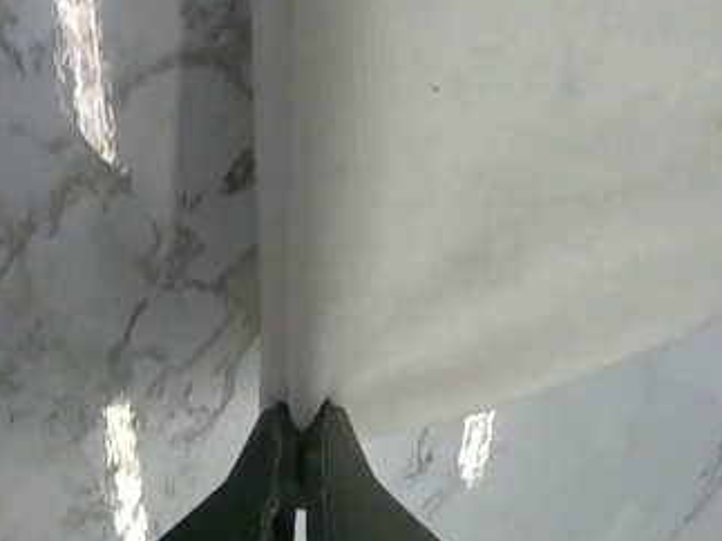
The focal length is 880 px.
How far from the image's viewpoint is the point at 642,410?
0.257 m

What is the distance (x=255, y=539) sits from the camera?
0.288ft

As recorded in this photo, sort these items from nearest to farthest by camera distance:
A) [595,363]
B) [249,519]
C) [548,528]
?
[249,519], [595,363], [548,528]

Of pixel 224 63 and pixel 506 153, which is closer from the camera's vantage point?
pixel 224 63

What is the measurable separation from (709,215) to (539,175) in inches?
2.47

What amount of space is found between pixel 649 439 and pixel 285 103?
0.182 m

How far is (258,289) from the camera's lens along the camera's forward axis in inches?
6.04

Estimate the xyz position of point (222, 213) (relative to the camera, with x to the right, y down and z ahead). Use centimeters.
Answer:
(-2.2, -0.9, 14.1)

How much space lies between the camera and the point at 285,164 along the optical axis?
14.3cm

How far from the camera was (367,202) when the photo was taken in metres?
0.151

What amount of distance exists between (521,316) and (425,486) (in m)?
0.052

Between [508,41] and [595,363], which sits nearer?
[508,41]

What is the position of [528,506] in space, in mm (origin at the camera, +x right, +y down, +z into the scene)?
(48, 67, 249)

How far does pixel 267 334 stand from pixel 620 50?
0.085 metres

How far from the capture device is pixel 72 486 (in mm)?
152

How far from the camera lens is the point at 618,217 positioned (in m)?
0.193

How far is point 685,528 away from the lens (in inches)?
12.83

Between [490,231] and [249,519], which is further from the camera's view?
[490,231]

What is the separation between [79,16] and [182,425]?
0.077 metres

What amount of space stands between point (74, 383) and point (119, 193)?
3.4 centimetres

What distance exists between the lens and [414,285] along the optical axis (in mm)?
166

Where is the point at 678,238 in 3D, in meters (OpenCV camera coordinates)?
(0.074, -0.007, 0.210)

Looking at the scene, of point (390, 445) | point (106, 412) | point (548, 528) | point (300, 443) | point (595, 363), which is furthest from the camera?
point (548, 528)
